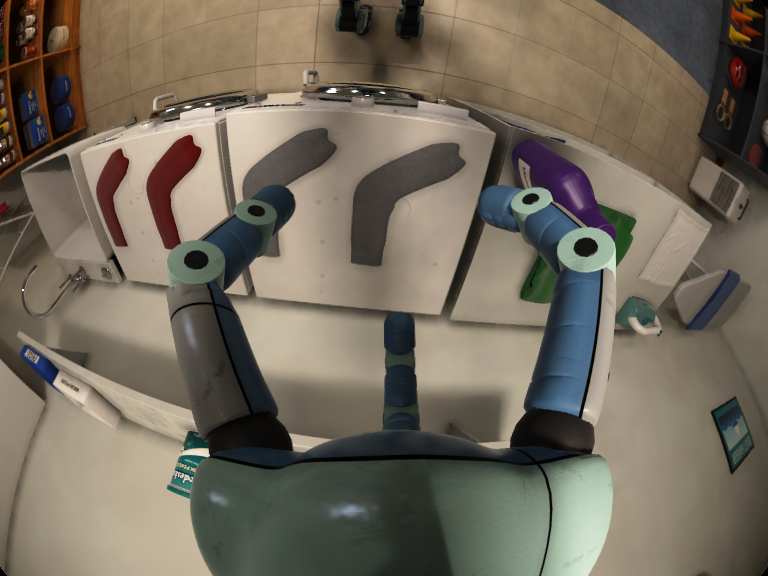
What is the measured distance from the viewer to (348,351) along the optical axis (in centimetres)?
79.0

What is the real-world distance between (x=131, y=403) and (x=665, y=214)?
147.2 centimetres

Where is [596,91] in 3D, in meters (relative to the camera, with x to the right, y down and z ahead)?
(1.142, -1.056, 0.973)

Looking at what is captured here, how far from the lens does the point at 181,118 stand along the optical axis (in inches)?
21.22

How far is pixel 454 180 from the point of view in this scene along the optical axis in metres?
0.600

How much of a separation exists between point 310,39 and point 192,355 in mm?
1492

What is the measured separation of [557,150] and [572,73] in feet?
3.477

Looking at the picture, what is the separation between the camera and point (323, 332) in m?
0.829

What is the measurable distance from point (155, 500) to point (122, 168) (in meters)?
0.878

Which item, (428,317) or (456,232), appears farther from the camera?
(428,317)

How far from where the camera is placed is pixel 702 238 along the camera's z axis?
592 mm

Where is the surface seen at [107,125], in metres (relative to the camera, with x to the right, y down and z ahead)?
(-1.857, -1.091, 1.040)

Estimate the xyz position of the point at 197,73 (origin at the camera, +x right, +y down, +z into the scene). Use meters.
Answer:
(-0.983, -1.130, 0.975)

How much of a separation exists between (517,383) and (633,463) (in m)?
0.521

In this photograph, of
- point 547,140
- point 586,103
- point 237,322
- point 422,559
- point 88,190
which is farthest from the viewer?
point 586,103

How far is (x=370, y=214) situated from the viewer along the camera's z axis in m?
0.657

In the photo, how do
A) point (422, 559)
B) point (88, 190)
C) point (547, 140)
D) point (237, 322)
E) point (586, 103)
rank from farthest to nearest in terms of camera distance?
point (586, 103) → point (88, 190) → point (547, 140) → point (237, 322) → point (422, 559)

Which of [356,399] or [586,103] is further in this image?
[586,103]

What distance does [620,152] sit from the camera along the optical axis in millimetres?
1176

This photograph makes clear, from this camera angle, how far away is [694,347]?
918mm

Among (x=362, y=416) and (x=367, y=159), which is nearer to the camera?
(x=367, y=159)

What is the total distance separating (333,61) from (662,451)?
6.834 ft

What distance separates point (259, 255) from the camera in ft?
0.332
